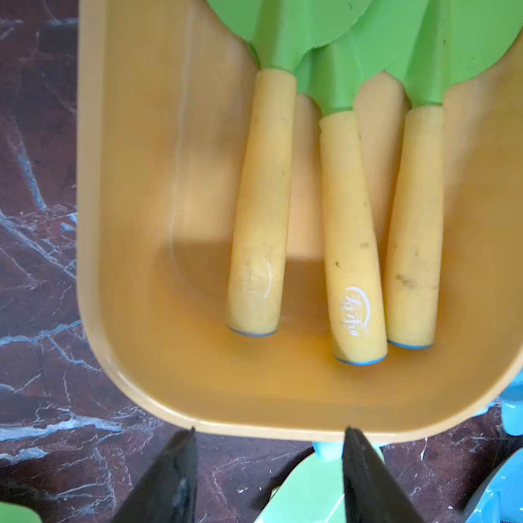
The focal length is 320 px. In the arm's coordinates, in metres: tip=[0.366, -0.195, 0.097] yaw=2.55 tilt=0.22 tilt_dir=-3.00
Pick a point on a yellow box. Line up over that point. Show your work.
Yellow box: at (111, 279)
Spot straight below the gripper: (248, 345)
Offset right in the image ≈ -0.046 m
Offset up in the image ≈ 0.043 m
Image right, in the arm's axes = (cos(yaw), sin(yaw)) = (cos(2.55), sin(2.55)) = (-0.830, 0.558)
Image up, in the arm's axes = (-sin(yaw), cos(yaw)) = (-0.558, -0.830)
Move = offset right * image right + offset up * image up = -0.046 * (-0.830, 0.558) + 0.043 * (-0.558, -0.830) = (0.014, -0.061) m
New position = tip + move = (0.366, -0.195) + (0.014, -0.061) = (0.380, -0.256) m
Distance to move = sqrt(0.014^2 + (-0.061)^2) = 0.063 m
Already lined up (within 0.02 m)? 0.063 >= 0.02, so no
